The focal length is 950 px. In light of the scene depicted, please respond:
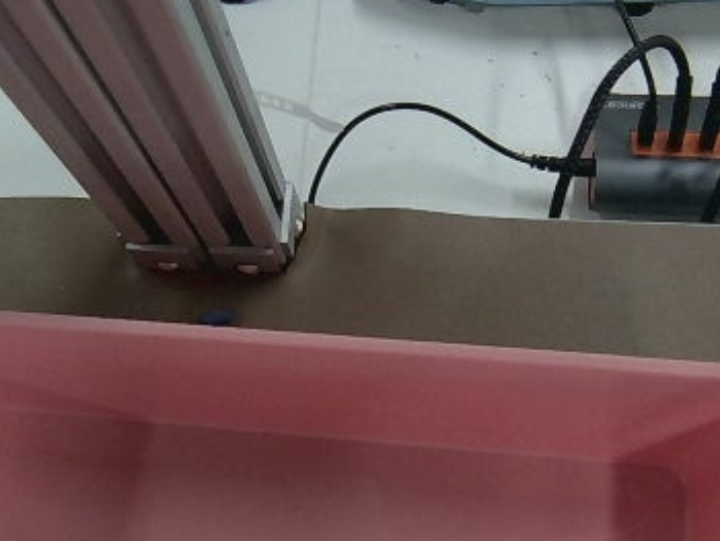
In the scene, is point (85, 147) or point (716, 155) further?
point (716, 155)

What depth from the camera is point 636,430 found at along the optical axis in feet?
1.038

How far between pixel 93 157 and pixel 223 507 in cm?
13.9

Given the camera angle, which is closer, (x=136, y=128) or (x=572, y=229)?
(x=136, y=128)

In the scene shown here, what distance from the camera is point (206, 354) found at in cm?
29.2

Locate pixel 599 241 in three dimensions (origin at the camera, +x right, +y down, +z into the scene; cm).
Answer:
(9.7, -1.1, 38.6)

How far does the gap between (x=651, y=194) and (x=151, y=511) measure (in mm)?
284

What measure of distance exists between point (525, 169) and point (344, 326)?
0.182 metres

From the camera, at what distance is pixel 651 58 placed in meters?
0.536

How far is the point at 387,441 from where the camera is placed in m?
0.361

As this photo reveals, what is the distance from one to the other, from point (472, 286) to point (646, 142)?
15.7 centimetres

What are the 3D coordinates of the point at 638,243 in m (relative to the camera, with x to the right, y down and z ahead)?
(0.112, -0.011, 0.385)

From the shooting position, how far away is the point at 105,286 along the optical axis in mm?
397

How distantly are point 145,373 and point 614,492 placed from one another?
175mm

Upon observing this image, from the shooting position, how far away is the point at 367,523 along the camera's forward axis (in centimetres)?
35.1

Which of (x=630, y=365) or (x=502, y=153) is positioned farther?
(x=502, y=153)

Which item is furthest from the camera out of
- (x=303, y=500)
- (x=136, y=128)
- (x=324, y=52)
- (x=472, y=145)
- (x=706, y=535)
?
(x=324, y=52)

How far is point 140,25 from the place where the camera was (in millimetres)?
241

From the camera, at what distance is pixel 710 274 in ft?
1.237

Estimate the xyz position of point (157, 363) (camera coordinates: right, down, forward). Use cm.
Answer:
(-6.6, 3.0, 30.6)

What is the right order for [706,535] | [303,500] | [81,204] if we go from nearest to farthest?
[706,535]
[303,500]
[81,204]

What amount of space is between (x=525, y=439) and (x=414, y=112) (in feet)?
0.820

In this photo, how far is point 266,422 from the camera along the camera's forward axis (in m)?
0.356
